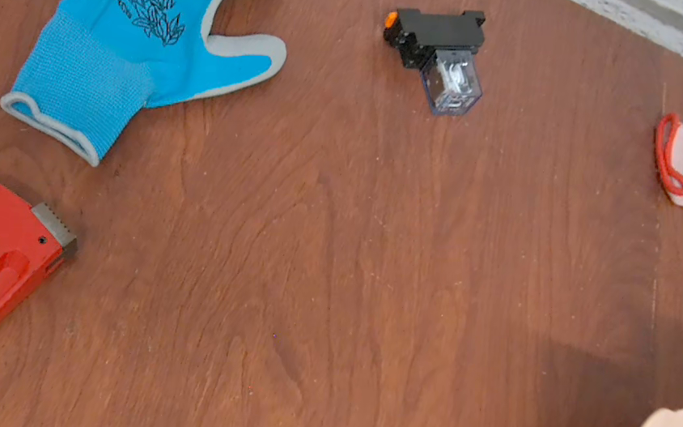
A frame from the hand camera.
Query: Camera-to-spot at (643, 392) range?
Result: Approximately 39.6 centimetres.
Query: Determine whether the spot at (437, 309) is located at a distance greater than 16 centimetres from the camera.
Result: Yes.
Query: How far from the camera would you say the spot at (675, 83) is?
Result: Approximately 55.6 centimetres.
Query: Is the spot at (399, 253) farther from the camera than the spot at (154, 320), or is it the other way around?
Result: The spot at (399, 253).
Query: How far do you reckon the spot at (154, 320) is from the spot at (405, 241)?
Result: Approximately 17.3 centimetres.
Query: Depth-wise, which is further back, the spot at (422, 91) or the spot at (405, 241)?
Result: The spot at (422, 91).
